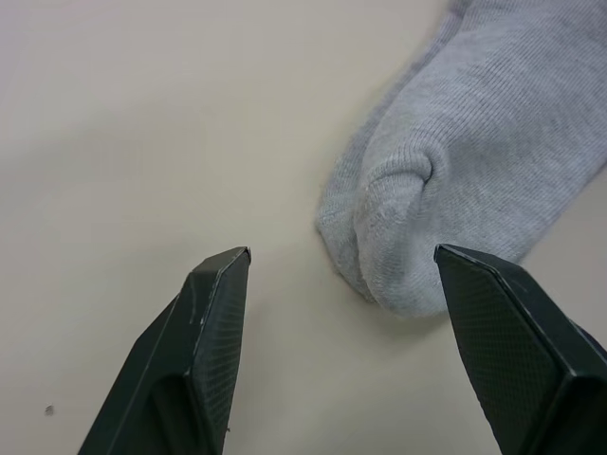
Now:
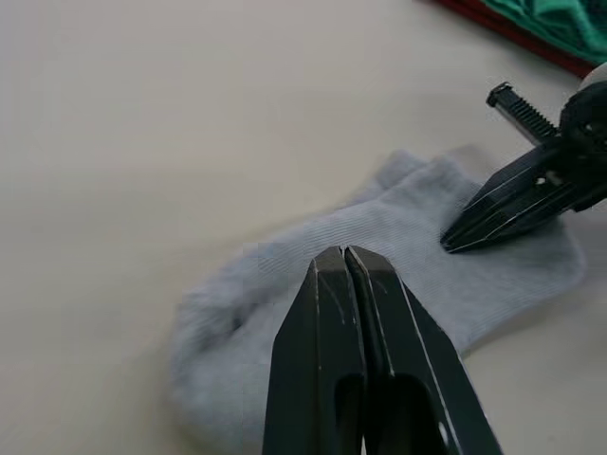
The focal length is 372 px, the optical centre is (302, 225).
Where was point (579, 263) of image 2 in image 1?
out of view
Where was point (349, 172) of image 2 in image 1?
[411, 37]
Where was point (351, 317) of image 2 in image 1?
on the gripper
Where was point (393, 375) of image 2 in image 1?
on the gripper
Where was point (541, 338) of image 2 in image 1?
out of view
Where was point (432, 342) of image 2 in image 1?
on the gripper
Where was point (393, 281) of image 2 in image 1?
on the gripper
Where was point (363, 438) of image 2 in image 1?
on the gripper
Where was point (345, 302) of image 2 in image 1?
on the gripper
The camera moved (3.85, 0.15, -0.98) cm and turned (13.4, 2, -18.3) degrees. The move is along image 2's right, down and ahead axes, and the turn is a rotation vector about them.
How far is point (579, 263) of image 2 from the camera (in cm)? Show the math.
In image 1: out of view, so can't triangulate
Estimated depth ≈ 18.1 cm
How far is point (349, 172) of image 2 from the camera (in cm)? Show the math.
In image 1: (411, 37)
Lens distortion: small
Corrected for the turn = (411, 37) rotated by (-13.4, -2, 18.3) degrees = (426, 173)
Disparity in x = 426 − 349 = 77 px
Pixels from centre = 426 − 302 = 124 px
Depth = (focal length × move right − pixels from centre × move ahead) ÷ disparity = (372 × 3.85 − 124 × (-0.98)) ÷ 77 = (1432.2 − (-121.52)) ÷ 77 = 1553.72 ÷ 77 = 20.2 cm
